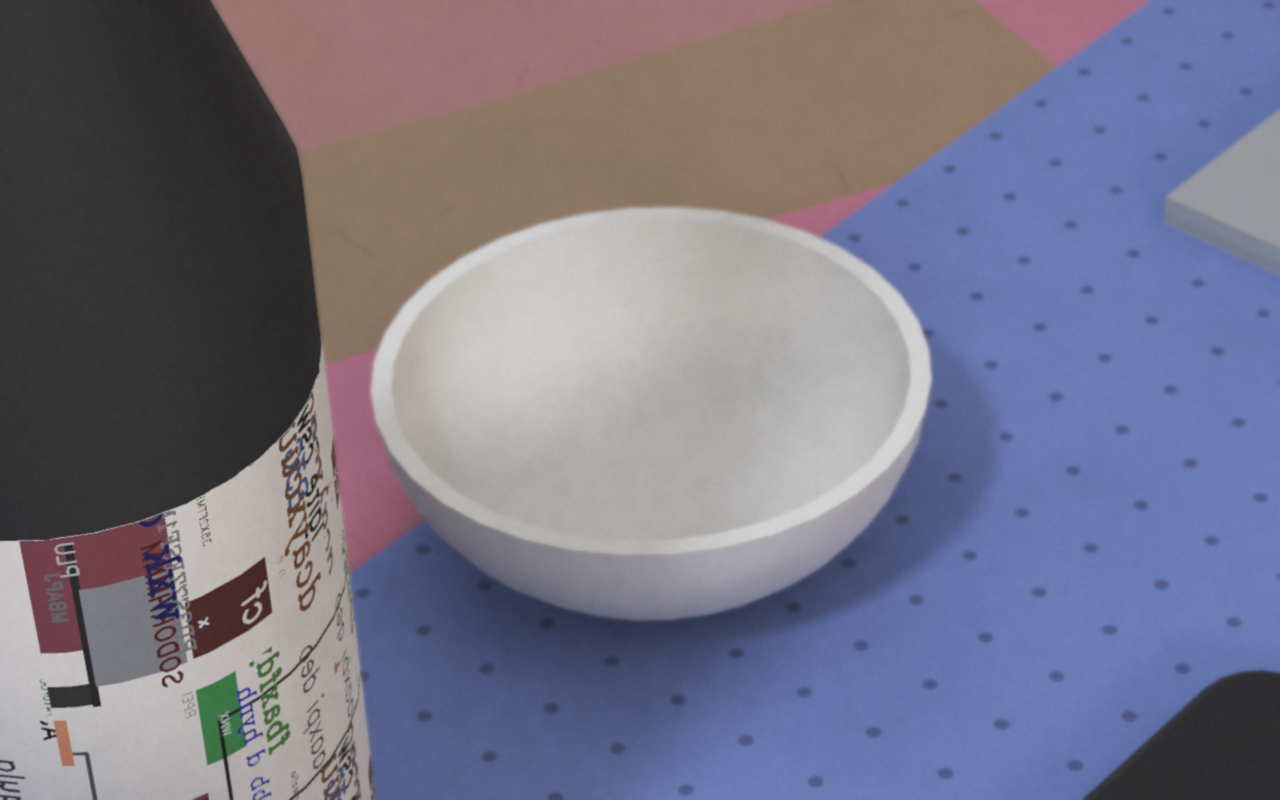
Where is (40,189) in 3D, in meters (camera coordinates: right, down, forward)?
(-0.060, -0.021, 0.357)

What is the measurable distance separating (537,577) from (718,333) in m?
0.073

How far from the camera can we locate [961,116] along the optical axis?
2.087ft

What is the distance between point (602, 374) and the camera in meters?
0.567

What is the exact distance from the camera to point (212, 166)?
0.368 meters

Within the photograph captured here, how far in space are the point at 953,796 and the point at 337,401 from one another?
132 millimetres

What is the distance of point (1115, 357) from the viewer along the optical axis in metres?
0.580

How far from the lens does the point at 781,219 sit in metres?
0.614

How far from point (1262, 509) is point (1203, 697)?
0.173 feet

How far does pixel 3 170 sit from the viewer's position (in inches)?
14.00

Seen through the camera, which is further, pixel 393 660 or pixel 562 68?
pixel 562 68

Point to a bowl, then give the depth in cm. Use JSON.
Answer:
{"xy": [652, 407], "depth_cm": 56.6}

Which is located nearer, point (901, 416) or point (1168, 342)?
point (901, 416)

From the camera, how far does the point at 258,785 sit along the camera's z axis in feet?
1.345

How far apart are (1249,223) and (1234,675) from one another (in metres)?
0.114

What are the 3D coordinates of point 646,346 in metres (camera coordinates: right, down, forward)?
(0.001, -0.009, 0.568)

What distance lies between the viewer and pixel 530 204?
0.620 metres

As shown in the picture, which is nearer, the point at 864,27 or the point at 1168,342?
the point at 1168,342
